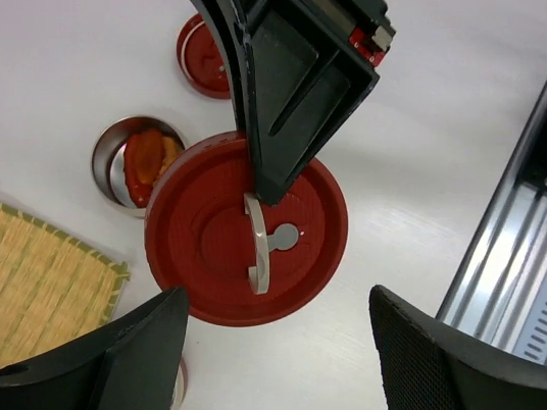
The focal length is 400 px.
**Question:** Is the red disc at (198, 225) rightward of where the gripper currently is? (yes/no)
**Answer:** No.

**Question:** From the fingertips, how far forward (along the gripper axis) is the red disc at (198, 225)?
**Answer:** The red disc at (198, 225) lies ahead of the gripper tips, along the gripper axis, by 2.6in.

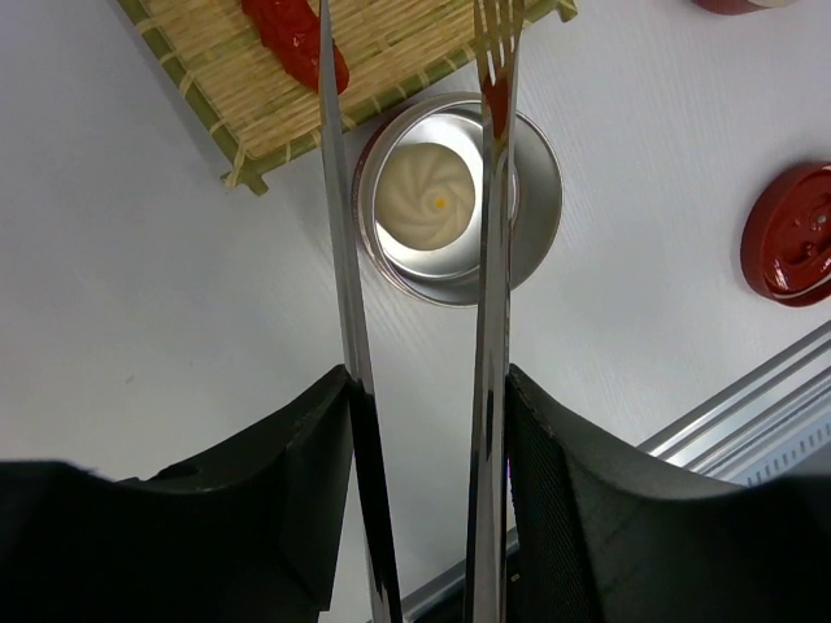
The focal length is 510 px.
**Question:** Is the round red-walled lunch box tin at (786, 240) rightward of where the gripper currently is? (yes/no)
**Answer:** Yes.

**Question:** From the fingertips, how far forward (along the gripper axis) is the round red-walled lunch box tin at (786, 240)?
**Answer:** The round red-walled lunch box tin at (786, 240) lies ahead of the gripper tips, along the gripper axis, by 8.9in.

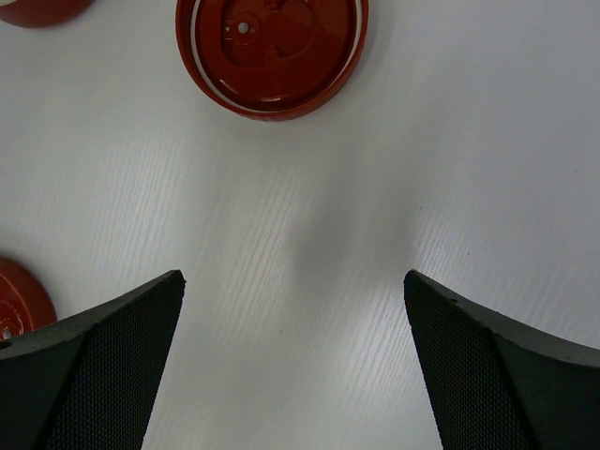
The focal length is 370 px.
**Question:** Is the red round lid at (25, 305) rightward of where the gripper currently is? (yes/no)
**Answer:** No.

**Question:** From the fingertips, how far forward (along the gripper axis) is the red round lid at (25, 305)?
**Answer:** The red round lid at (25, 305) lies ahead of the gripper tips, along the gripper axis, by 1.8in.

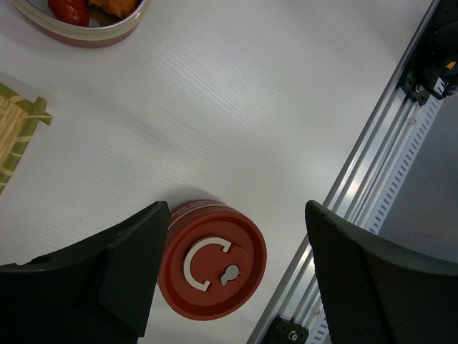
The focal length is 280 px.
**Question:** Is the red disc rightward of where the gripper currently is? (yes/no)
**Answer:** No.

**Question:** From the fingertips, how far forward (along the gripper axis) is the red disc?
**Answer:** The red disc lies ahead of the gripper tips, along the gripper axis, by 1.4in.

